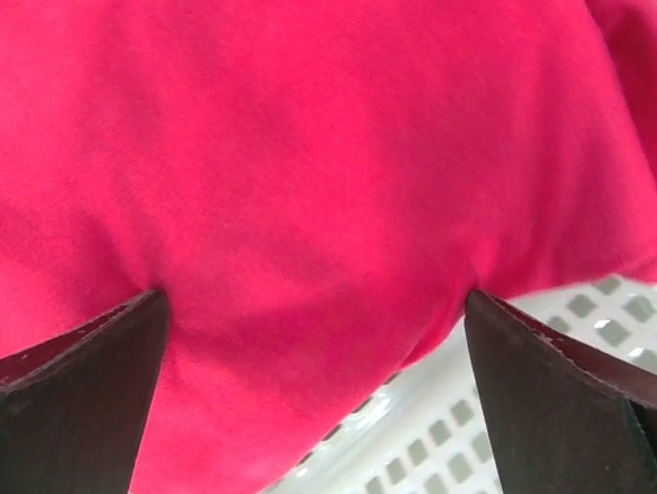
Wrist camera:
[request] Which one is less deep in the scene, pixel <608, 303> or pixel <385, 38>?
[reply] Pixel <385, 38>
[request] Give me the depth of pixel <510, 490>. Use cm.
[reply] 11.5 cm
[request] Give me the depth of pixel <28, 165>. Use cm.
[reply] 13.5 cm
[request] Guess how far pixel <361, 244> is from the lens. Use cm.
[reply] 14.0 cm
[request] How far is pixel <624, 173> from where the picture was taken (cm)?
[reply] 13.3 cm
